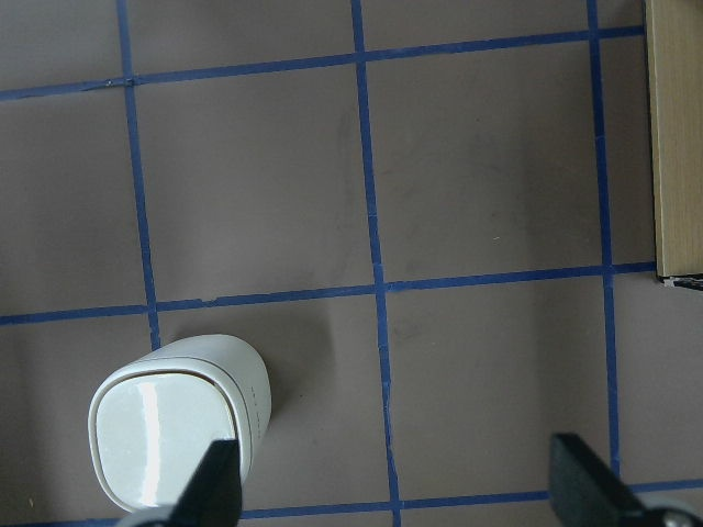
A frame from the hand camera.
Depth comparison between the spot at (x=213, y=426) and the spot at (x=108, y=97): which is farther?
spot at (x=108, y=97)
Estimate the distance that separates the spot at (x=17, y=267) and the spot at (x=210, y=208). (Unit: centimeters) Just the number.
22
Tell me the distance from the viewpoint to the spot at (x=17, y=267). (Unit: centimeters) Just the number.
54
need distance the spot at (x=356, y=276) to the spot at (x=10, y=234)
(Unit: centimeters) Just the number.
37
what depth is the spot at (x=210, y=208) at
(Unit: centimeters) Just the number.
53
What's the depth of the spot at (x=341, y=78) in this frame in centimeters? Just the number.
52
What depth would a depth sensor at the camera report for the spot at (x=356, y=276) in centimeters? Just the number.
54
If I'm looking through this camera, how far away is the spot at (x=10, y=234) in centimeters? Just the number.
54
